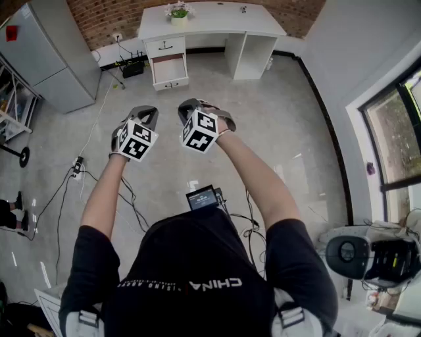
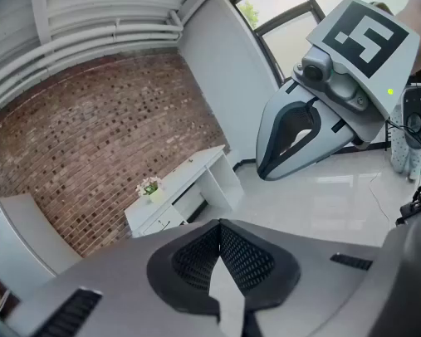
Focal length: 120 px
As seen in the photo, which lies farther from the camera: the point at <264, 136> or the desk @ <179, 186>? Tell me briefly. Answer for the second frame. Probably the desk @ <179, 186>.
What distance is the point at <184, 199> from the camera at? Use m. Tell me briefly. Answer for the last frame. Around 1.70 m.
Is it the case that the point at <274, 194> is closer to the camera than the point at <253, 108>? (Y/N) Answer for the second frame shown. Y
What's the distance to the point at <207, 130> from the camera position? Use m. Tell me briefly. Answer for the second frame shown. It's about 2.13 m away.
